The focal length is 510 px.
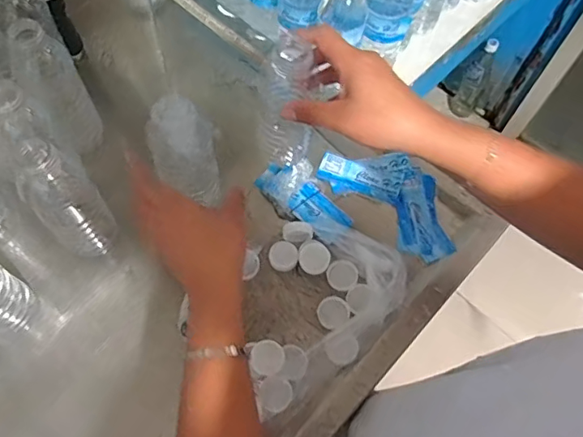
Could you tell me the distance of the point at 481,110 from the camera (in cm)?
169.1

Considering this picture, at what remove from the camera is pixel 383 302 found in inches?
20.01

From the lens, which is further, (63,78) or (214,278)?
(63,78)

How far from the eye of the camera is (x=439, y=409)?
1.136 feet

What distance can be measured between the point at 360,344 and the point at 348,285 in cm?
6.0

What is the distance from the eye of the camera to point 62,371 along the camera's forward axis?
49.3 centimetres

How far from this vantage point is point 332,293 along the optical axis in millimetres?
532

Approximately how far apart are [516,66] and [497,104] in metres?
0.161

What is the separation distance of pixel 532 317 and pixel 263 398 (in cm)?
115.8

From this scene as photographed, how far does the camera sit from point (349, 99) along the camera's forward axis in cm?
40.5

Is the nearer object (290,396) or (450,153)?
(450,153)

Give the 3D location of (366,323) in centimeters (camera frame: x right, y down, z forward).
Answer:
(7.2, 10.1, 50.5)

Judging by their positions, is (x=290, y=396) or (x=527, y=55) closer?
(x=290, y=396)

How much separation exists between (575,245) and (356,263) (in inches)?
7.97

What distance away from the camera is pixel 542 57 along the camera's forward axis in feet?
4.612

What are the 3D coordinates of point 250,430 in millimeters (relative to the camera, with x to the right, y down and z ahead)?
(-29, 149, 365)

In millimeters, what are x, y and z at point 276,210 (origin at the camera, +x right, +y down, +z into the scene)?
(-17, -9, 572)

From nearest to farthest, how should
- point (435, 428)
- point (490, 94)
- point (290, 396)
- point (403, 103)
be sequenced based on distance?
1. point (435, 428)
2. point (403, 103)
3. point (290, 396)
4. point (490, 94)

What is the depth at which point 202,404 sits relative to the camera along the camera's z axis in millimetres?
358

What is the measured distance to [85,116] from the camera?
1.779ft

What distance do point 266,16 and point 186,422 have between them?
522mm

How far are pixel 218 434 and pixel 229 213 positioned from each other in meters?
0.177

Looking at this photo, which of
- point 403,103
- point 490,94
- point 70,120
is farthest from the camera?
point 490,94
